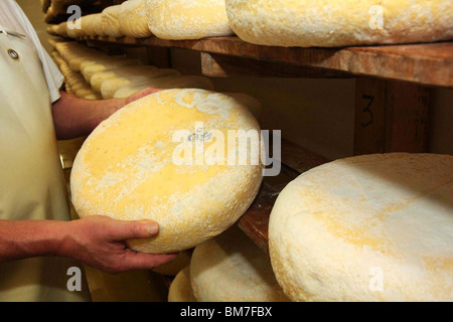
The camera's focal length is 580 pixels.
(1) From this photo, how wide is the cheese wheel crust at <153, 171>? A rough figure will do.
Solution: 31cm
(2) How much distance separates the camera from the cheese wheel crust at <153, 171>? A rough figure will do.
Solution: 94cm
